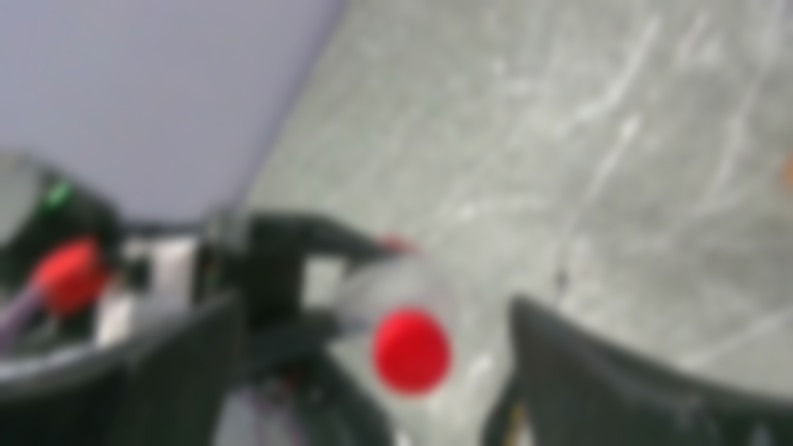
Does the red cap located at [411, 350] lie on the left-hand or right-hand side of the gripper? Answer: right
